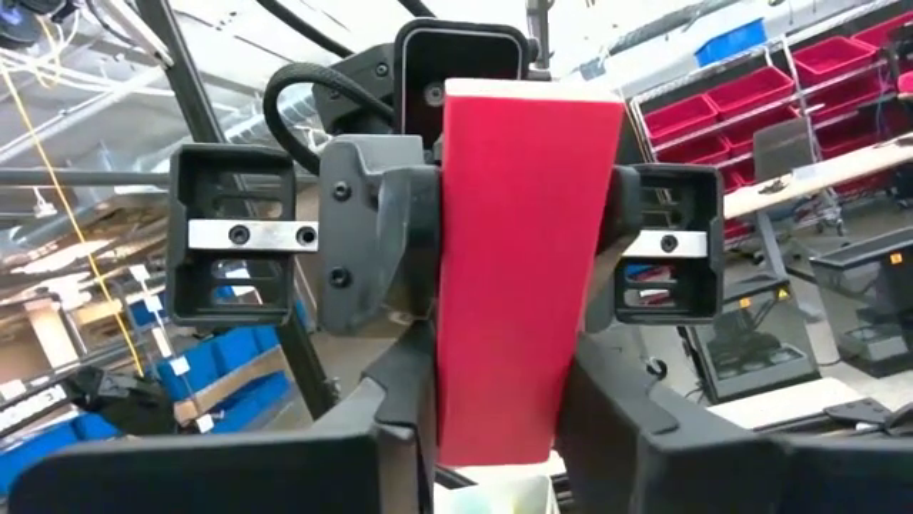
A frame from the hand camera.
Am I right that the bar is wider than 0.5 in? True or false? True.
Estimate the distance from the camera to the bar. ~3.3 in.
